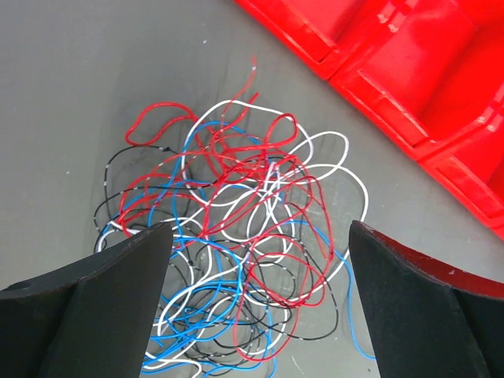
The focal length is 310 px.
**Question:** Please report the left/right offset of the red tray at 419,63 from the gripper.
**Answer:** right by 6.6 inches

**Question:** what's the forward distance to the red tray at 419,63 from the fingertips along the gripper's axis
**Answer:** 8.9 inches

